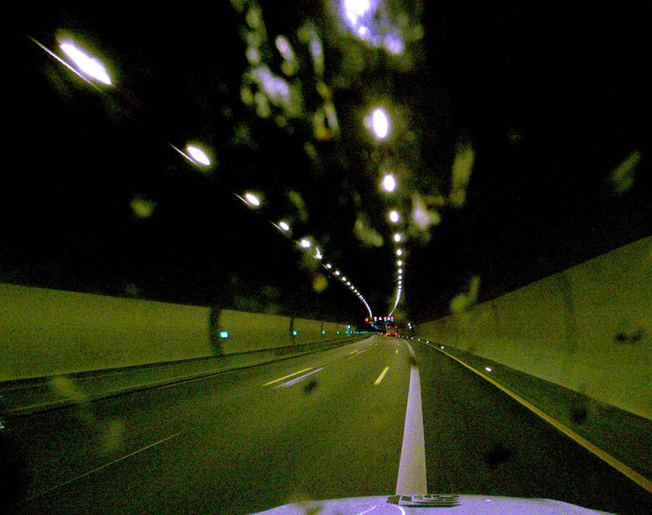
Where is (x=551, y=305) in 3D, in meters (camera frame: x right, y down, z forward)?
(6.53, 1.30, 11.84)

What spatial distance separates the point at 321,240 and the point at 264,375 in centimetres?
1741

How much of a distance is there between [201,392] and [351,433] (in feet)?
21.4

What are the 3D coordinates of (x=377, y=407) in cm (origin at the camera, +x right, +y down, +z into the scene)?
(101, 295, 855)

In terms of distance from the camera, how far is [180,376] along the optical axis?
1460 cm

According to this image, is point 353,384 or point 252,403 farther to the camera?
point 353,384

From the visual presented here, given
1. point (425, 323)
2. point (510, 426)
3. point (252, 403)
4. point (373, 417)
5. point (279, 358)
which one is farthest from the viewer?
point (425, 323)

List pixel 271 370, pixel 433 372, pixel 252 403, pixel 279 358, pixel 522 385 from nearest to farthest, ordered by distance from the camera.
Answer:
pixel 252 403
pixel 522 385
pixel 433 372
pixel 271 370
pixel 279 358

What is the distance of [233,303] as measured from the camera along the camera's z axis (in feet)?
107

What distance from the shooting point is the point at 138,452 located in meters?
5.90

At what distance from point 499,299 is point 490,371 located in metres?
4.78

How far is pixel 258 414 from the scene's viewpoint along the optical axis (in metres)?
8.25

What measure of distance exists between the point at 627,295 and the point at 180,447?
787cm

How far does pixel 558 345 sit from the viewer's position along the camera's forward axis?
11.2 metres

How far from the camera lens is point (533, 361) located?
13346 mm

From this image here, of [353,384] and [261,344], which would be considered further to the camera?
[261,344]

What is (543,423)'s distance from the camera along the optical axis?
636cm

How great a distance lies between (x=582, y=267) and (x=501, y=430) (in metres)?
5.04

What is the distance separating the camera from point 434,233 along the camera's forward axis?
21.5m

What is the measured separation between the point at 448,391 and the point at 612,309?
4355 millimetres

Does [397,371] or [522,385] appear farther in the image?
[397,371]

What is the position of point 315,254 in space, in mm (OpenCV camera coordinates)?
(-609, -174, 36054)

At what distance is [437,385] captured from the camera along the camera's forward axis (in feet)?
38.2
